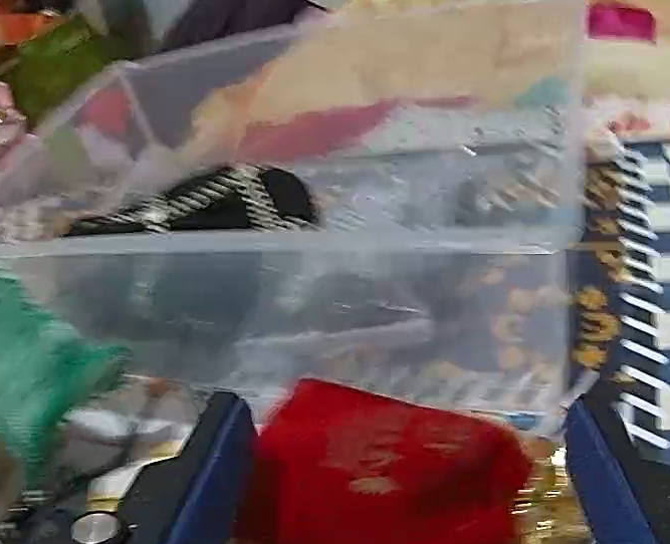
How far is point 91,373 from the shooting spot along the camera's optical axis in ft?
0.585

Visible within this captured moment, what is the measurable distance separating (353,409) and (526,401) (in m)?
0.061

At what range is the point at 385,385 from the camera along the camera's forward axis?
18.9cm

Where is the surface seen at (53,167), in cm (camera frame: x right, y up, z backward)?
(-14.5, 5.2, -29.3)

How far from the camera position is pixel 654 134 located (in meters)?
0.257

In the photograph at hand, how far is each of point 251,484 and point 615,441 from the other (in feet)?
0.237

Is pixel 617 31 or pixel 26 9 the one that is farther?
pixel 26 9

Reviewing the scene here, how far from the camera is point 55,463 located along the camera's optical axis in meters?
0.223

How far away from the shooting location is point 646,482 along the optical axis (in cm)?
8.1

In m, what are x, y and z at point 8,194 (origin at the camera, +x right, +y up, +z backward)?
(-0.158, 0.036, -0.268)

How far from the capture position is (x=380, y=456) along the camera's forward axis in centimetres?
12.8

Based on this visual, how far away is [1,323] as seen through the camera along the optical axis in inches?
6.74

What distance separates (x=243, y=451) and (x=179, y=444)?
114 millimetres

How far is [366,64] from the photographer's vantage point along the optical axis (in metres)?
0.282

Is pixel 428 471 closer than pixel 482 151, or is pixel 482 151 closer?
pixel 428 471

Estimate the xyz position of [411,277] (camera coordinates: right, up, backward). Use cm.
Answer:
(1.8, -0.1, -14.5)

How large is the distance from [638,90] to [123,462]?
20.64 inches

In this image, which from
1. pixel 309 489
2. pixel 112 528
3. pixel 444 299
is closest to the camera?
pixel 112 528

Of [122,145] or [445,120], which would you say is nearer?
[445,120]

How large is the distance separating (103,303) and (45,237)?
0.354 feet

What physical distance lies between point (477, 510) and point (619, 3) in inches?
27.98

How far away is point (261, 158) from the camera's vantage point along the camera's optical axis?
1.109 ft

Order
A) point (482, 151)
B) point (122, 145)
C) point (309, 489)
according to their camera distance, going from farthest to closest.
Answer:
point (122, 145) → point (482, 151) → point (309, 489)
